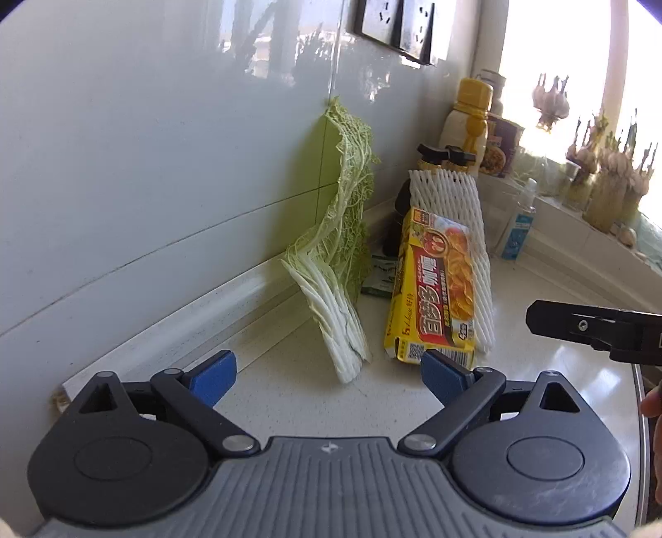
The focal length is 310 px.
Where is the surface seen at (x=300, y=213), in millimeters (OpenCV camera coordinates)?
(-22, -56, 245)

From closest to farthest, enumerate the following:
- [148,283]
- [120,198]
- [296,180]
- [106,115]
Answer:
[106,115] → [120,198] → [148,283] → [296,180]

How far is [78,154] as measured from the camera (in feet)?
0.306

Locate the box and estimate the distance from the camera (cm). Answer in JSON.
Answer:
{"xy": [430, 298], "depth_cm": 25.2}

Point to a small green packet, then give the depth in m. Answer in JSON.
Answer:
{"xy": [381, 275], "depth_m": 0.332}

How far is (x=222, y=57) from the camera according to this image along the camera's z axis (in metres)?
0.125

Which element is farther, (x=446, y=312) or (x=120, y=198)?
(x=446, y=312)

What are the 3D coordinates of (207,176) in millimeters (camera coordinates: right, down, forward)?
(-69, -61, 160)

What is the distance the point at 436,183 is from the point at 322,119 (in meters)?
0.154

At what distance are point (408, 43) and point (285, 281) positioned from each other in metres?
0.257

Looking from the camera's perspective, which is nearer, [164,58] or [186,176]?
[164,58]

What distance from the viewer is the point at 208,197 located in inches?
6.59

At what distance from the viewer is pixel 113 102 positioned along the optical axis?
0.311 feet

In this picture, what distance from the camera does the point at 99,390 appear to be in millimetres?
75

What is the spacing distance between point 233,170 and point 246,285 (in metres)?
0.085

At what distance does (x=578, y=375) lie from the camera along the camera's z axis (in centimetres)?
24.0

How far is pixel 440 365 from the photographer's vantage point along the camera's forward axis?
0.362ft

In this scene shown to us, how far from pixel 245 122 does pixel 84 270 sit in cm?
12.4

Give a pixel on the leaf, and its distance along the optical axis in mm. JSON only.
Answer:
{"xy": [344, 344], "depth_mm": 220}

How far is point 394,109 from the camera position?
11.14 inches
